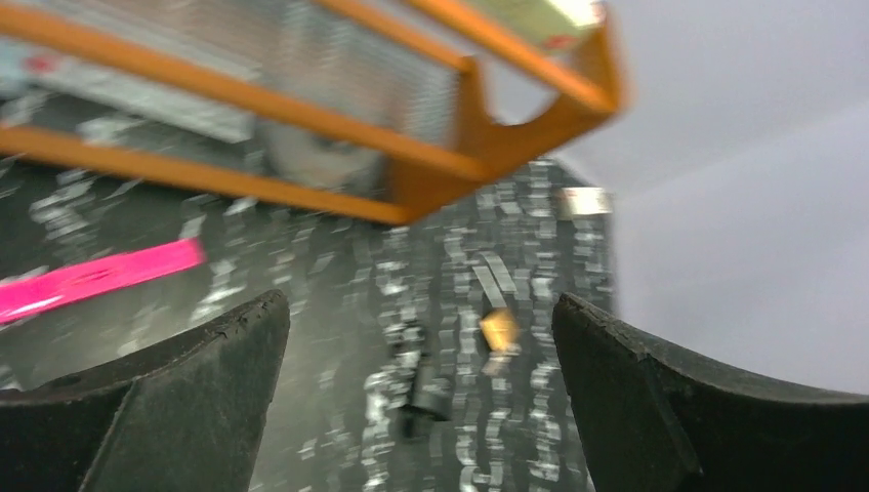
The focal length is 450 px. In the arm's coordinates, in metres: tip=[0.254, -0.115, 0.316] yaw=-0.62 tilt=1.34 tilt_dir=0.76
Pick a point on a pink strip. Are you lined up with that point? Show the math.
Pink strip: at (82, 281)
Spot straight below the gripper: (187, 379)
Error right in the picture ≈ -0.088 m
Error up in the picture ≈ 0.063 m
Picture right, in the arm's axes = (cos(yaw), sin(yaw)) = (cos(-0.62), sin(-0.62)) = (0.814, -0.581)
Picture up, in the arm's axes = (-sin(yaw), cos(yaw)) = (0.581, 0.814)
Move = error right × picture right + error up × picture up = -0.088 × (0.814, -0.581) + 0.063 × (0.581, 0.814) = (-0.035, 0.102) m
Goal = tip + move = (0.254, -0.115) + (-0.035, 0.102) = (0.219, -0.013) m
Length of the move = √((-0.035)² + 0.102²) = 0.108 m
Lined up (within 0.02 m)? 0.108 ≥ 0.02, so no
